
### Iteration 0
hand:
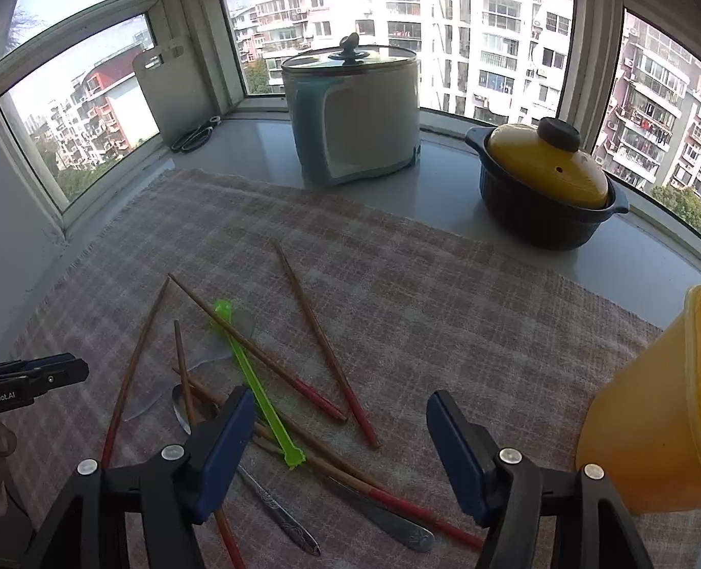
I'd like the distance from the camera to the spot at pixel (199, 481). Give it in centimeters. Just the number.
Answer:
6.1
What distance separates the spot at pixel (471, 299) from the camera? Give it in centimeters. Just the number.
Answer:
25.9
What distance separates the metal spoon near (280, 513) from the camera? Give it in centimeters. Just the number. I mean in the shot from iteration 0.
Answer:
16.6

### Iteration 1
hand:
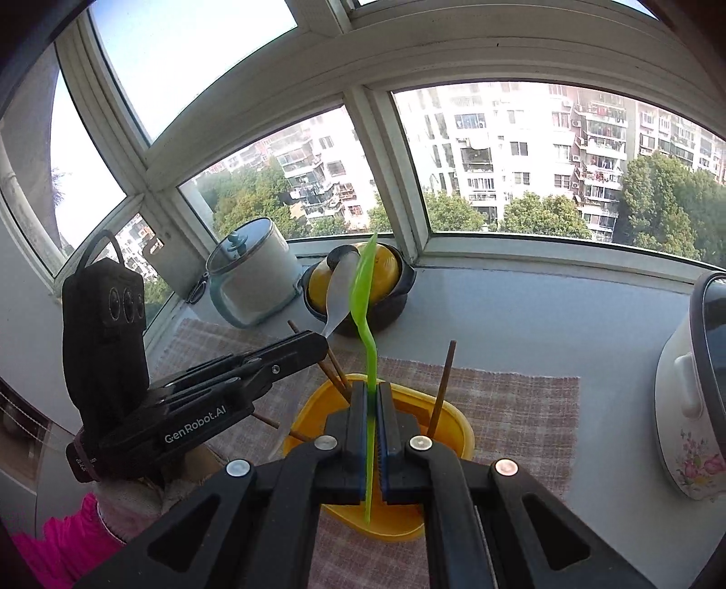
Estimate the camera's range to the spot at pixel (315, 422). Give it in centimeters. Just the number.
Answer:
24.0
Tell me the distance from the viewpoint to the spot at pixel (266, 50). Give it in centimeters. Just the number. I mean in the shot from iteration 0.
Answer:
49.4

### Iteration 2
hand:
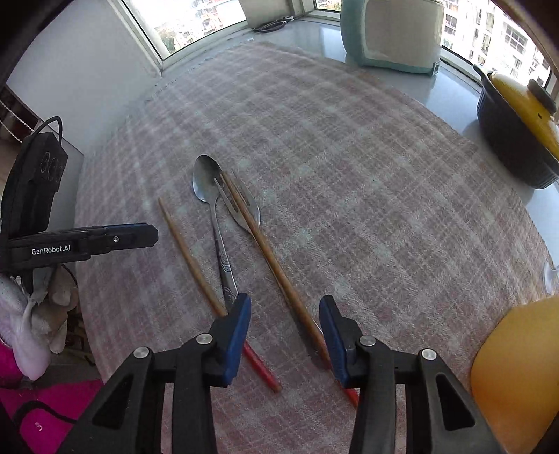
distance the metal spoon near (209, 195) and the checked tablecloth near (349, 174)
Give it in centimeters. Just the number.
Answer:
13.1
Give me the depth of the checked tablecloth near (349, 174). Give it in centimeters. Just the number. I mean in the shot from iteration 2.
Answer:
17.1

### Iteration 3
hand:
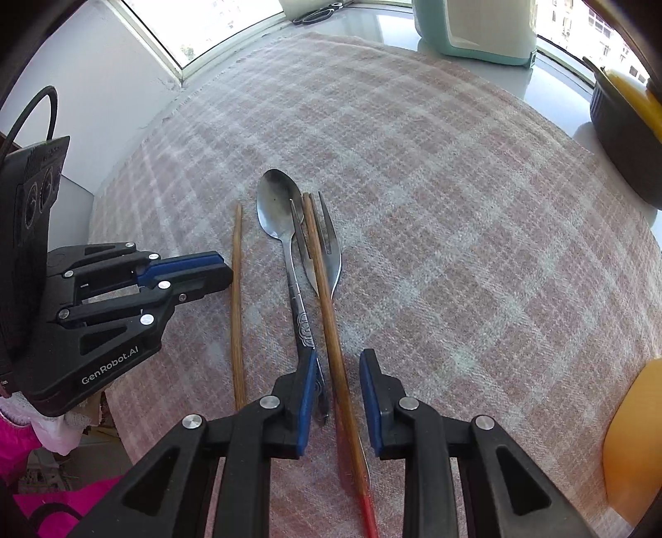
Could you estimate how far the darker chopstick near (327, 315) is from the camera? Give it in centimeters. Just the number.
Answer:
13.6
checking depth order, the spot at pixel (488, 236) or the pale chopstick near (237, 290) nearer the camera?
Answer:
spot at pixel (488, 236)
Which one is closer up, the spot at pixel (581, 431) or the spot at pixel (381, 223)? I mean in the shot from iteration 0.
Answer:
spot at pixel (581, 431)
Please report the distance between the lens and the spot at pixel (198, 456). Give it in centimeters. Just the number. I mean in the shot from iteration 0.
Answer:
6.8

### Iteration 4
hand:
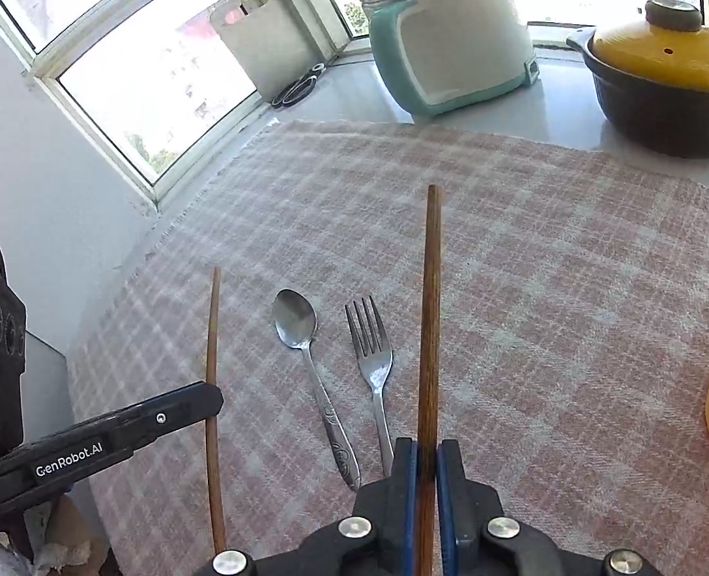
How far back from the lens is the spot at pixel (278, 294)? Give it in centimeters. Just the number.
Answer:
34.4
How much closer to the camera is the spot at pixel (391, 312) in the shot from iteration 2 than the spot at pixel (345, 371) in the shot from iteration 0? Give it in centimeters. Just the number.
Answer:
9.7

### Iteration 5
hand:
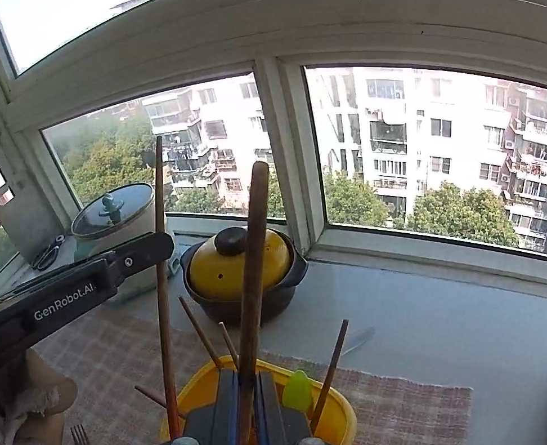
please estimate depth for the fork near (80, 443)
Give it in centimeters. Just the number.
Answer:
34.6
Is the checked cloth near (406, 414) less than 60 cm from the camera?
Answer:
Yes
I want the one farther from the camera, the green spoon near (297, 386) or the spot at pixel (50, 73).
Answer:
spot at pixel (50, 73)
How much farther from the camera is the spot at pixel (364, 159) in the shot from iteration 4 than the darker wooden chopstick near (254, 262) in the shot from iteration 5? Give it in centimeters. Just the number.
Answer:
27.7
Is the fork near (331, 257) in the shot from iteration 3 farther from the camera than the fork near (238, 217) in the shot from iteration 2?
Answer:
No
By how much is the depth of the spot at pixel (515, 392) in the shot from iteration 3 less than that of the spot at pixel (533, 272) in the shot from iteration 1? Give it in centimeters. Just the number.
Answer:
30.6
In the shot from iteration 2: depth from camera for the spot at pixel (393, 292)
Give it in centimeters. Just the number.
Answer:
13.6
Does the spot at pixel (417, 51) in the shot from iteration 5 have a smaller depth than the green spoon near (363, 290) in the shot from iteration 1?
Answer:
No
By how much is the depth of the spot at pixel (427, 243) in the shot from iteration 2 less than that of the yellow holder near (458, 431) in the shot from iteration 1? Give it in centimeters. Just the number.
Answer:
4.7
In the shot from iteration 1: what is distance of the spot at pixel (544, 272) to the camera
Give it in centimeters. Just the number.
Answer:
40.1
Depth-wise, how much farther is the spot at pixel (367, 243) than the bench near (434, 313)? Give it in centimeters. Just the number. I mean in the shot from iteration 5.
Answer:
12.5
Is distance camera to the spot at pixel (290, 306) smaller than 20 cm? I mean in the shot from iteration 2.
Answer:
Yes
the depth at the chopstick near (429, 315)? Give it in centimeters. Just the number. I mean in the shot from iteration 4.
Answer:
13.6
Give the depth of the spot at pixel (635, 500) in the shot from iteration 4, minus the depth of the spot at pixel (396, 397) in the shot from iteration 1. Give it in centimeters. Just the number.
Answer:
-9.8
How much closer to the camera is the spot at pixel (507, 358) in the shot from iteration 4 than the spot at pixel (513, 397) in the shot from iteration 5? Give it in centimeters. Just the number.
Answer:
9.9
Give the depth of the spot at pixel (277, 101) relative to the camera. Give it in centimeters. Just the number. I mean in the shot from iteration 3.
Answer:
21.2
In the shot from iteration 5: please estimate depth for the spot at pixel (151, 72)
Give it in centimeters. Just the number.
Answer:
48.6
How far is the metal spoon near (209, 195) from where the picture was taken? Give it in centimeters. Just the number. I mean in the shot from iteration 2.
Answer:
19.6
